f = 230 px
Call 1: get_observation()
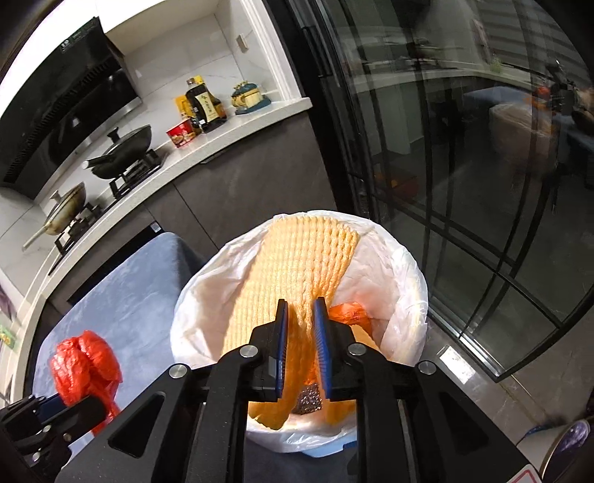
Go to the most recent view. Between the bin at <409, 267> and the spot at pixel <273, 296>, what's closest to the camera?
the spot at pixel <273, 296>
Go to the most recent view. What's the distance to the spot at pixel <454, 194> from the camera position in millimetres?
Maybe 445 millimetres.
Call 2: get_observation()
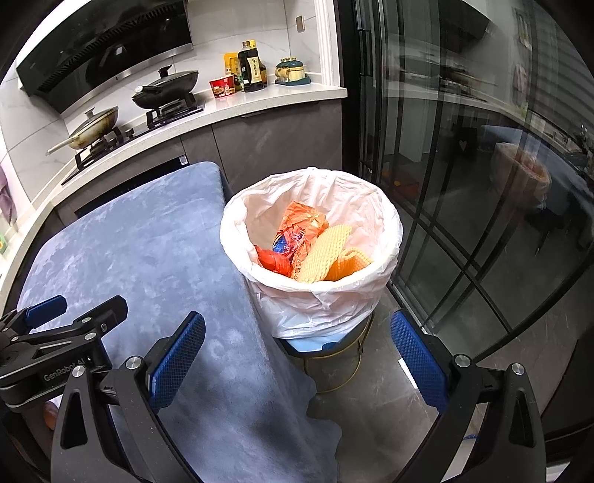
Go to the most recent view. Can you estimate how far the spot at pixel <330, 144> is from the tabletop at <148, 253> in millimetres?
About 826 millimetres apart.
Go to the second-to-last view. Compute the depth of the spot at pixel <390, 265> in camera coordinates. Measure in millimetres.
233 millimetres, roughly.
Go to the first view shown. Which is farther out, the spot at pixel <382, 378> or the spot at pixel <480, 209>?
The spot at pixel <480, 209> is further away.
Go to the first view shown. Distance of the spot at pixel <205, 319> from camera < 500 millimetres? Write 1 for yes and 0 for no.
1
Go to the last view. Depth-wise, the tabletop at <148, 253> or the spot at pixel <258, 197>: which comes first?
I'd say the tabletop at <148, 253>.
